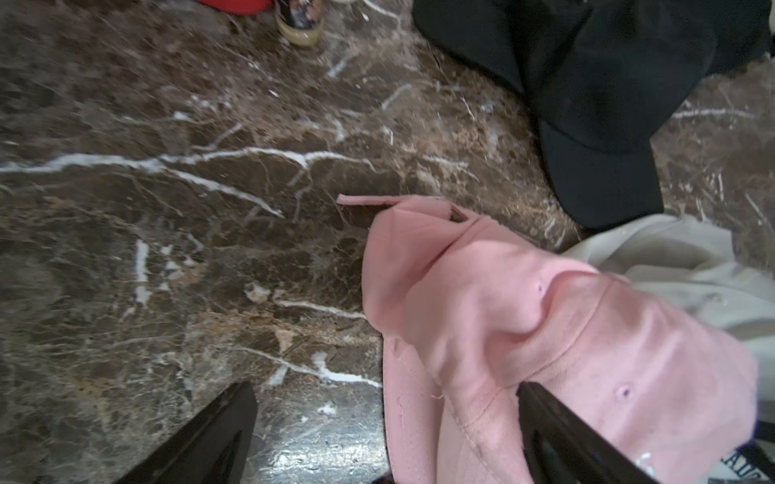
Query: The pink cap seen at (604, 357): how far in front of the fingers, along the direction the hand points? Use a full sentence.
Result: The forward distance from the fingertips along the gripper's pointing direction to the pink cap seen at (604, 357) is 2.5 cm.
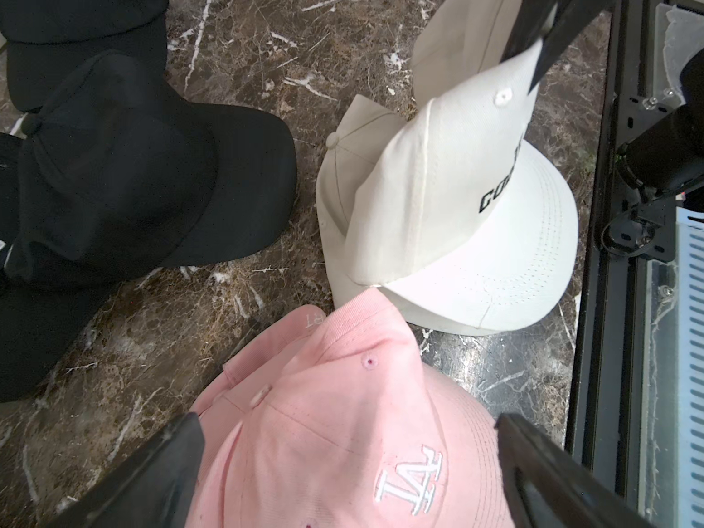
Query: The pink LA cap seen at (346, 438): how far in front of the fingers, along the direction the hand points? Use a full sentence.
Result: The forward distance from the fingertips along the gripper's pointing direction to the pink LA cap seen at (346, 438) is 2.8 cm.
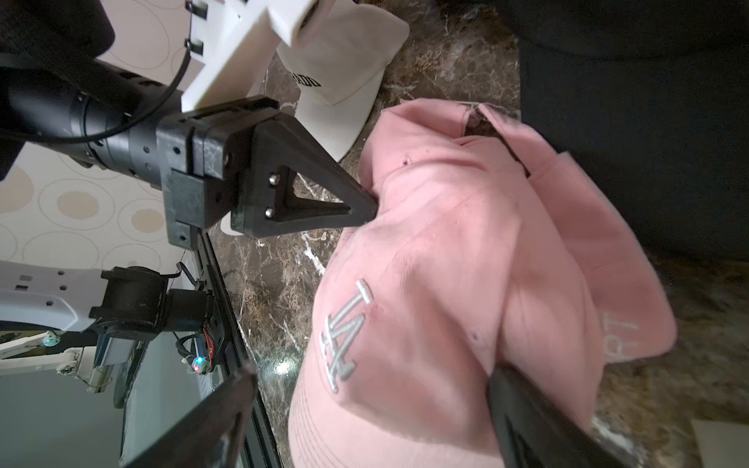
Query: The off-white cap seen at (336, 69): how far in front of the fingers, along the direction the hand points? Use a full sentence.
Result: The forward distance from the fingertips along the gripper's pointing direction to the off-white cap seen at (336, 69) is 24.4 cm.
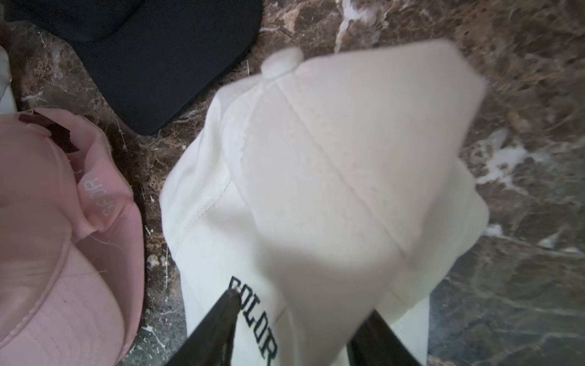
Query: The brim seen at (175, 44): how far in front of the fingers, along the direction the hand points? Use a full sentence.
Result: The forward distance from the fingertips along the gripper's pointing direction to the brim seen at (175, 44) is 11.1 cm.
